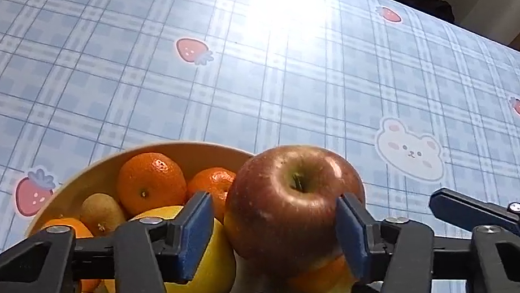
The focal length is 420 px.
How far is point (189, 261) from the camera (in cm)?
10.0
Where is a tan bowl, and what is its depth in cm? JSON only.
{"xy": [72, 188], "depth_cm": 20.0}
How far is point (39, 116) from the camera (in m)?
0.25
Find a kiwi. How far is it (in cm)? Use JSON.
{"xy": [100, 214], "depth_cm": 19.7}
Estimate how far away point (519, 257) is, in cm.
7.8
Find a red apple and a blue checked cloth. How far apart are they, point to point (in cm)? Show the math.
Red apple: pixel (294, 204), depth: about 15.4 cm
Blue checked cloth: pixel (224, 30), depth: about 34.1 cm
Gap across the image: about 10.8 cm
Depth gap = 34.1 - 15.4 = 18.7 cm
Total distance = sqrt(gap across the image^2 + depth gap^2) = sqrt(10.8^2 + 18.7^2) = 21.6 cm
